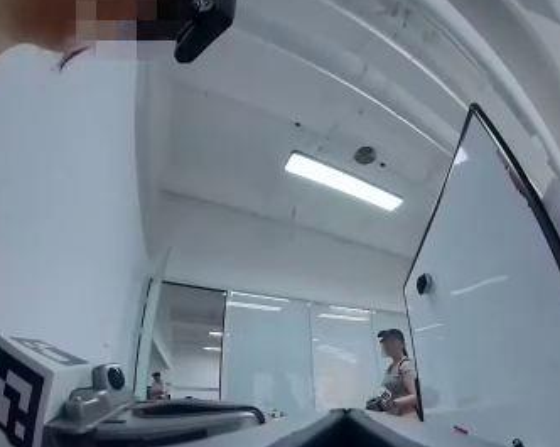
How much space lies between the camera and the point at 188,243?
3244mm

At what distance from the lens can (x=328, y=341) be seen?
3.150 meters

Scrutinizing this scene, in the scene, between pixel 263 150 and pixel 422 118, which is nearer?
pixel 422 118

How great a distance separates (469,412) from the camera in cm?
49.9

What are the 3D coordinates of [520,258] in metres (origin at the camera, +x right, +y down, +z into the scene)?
(0.478, 0.047, 0.366)

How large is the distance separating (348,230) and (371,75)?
3244mm

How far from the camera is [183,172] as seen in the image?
3175 mm

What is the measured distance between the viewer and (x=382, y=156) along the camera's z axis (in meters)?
2.759

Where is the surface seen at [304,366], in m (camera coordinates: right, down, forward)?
(0.244, 1.782, 2.848)

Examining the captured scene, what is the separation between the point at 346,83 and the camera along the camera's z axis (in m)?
0.863

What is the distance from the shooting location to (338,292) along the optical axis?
3614mm

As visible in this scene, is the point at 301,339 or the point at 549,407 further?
the point at 301,339

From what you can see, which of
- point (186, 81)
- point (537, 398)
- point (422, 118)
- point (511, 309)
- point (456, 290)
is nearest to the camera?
point (537, 398)

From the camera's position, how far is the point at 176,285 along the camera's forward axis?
2945mm

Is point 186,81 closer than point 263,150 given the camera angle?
Yes

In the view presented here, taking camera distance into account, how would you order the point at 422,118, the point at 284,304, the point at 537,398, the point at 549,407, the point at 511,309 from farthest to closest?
the point at 284,304 > the point at 422,118 > the point at 511,309 > the point at 537,398 > the point at 549,407

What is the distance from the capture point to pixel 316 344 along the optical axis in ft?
10.070

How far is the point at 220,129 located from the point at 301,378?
297.6cm

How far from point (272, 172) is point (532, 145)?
259.0cm

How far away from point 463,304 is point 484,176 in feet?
1.332

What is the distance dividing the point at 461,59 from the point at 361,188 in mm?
1731

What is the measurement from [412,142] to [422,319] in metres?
2.174

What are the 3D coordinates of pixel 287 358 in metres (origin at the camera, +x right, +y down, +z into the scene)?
(0.036, 1.640, 2.852)
